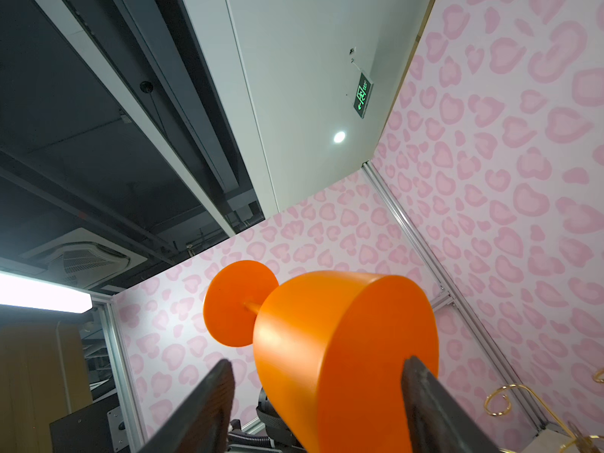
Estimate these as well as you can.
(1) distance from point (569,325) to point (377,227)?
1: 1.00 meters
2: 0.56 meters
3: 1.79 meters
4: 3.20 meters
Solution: 2
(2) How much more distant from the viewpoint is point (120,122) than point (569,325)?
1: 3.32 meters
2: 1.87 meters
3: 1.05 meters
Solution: 2
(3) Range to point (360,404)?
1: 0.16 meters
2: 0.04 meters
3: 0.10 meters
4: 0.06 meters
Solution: 3
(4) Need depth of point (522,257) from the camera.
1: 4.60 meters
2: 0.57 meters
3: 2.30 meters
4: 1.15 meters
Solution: 2
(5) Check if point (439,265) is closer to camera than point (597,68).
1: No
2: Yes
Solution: 1
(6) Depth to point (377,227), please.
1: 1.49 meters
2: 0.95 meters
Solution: 2
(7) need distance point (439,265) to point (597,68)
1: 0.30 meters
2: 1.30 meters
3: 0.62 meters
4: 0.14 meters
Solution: 3
